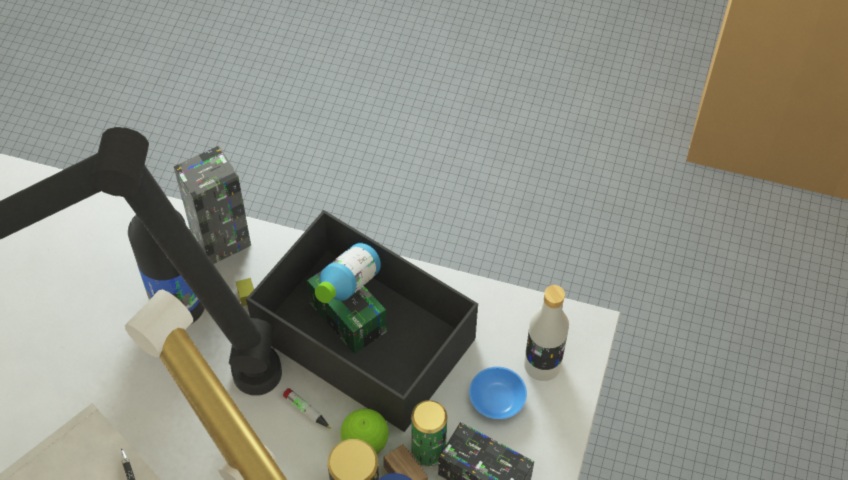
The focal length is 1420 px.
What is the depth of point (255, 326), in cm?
215.1
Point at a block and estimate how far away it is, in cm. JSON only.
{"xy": [244, 289], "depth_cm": 232.0}
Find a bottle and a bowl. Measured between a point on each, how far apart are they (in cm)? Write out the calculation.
Bottle: pixel (547, 336), depth ≈ 214.6 cm
Bowl: pixel (498, 392), depth ≈ 225.4 cm
Gap across the image ≈ 11.8 cm
Depth gap = 225.4 - 214.6 = 10.8 cm
Total distance = √(gap across the image² + depth gap²) = √(11.8² + 10.8²) = 16.0 cm
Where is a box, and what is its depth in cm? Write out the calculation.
Location: (351, 316)
Opposite edges: (328, 322), (366, 288)
Apparent size = √((366 - 328)² + (322 - 288)²) = 51 px
Real size ≈ 8.6 cm
Distance from the camera = focal length × real size / apparent size = 1420 × 8.6 / 51 = 239.5 cm
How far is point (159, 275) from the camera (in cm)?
217.0
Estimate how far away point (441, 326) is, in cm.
231.6
